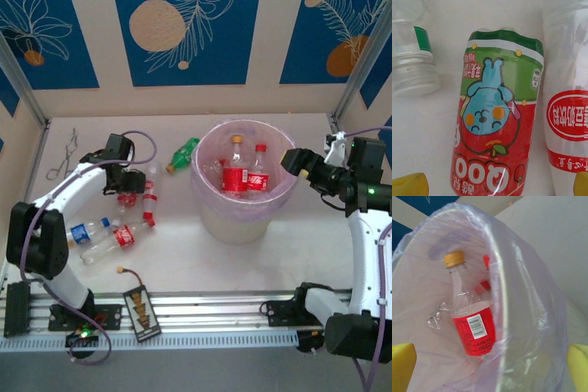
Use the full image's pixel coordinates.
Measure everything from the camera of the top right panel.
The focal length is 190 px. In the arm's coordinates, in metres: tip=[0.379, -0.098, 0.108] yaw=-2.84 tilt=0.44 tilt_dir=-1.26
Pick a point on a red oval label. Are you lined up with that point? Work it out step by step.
Red oval label: pixel (578, 118)
Where the gripper would land: (500, 165)
Error right in the image ≈ 0.055 m
Error up in the image ≈ 0.030 m
Image right, in the arm's axes = (cos(yaw), sin(yaw)) = (cos(-2.84), sin(-2.84)) = (-0.955, -0.297)
Image up, in the arm's axes = (-sin(yaw), cos(yaw)) = (0.297, -0.955)
Move = error right * image right + error up * image up = 0.055 * (-0.955, -0.297) + 0.030 * (0.297, -0.955) = (-0.044, -0.045) m
Goal = tip + move = (0.379, -0.098) + (-0.044, -0.045) = (0.335, -0.143) m
Distance to move = sqrt((-0.044)^2 + (-0.045)^2) = 0.063 m
Lined up (within 0.02 m)? 0.063 >= 0.02, so no
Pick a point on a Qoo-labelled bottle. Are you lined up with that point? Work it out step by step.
Qoo-labelled bottle: pixel (495, 127)
Where the gripper would land: (500, 165)
Error right in the image ≈ -0.003 m
Error up in the image ≈ 0.025 m
Image right, in the arm's axes = (cos(yaw), sin(yaw)) = (cos(-2.84), sin(-2.84)) = (-0.955, -0.297)
Image up, in the arm's axes = (-sin(yaw), cos(yaw)) = (0.297, -0.955)
Move = error right * image right + error up * image up = -0.003 * (-0.955, -0.297) + 0.025 * (0.297, -0.955) = (0.010, -0.023) m
Goal = tip + move = (0.379, -0.098) + (0.010, -0.023) = (0.389, -0.121) m
Distance to move = sqrt(0.010^2 + (-0.023)^2) = 0.025 m
Lined up (within 0.02 m)? 0.025 >= 0.02, so no
